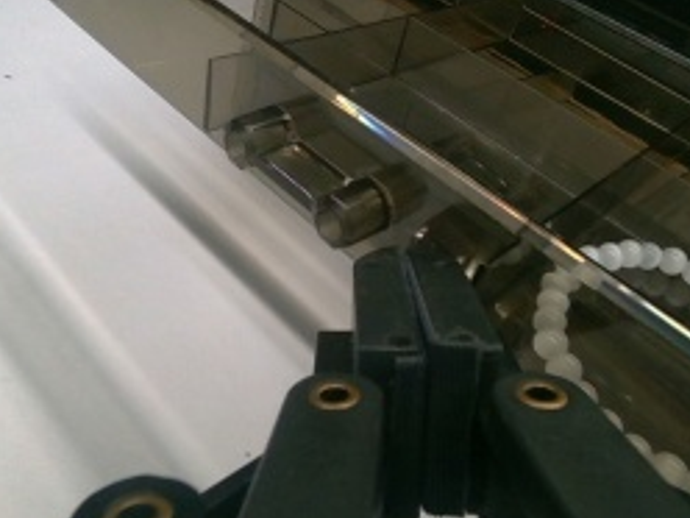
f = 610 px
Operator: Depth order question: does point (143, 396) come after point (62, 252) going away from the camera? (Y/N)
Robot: N
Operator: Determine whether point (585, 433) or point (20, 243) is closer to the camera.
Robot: Point (585, 433)
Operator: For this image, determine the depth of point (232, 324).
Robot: About 18.2 cm
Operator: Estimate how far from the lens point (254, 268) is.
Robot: About 20.2 cm
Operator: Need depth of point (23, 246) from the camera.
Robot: About 18.3 cm
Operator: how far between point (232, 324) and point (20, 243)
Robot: About 6.9 cm
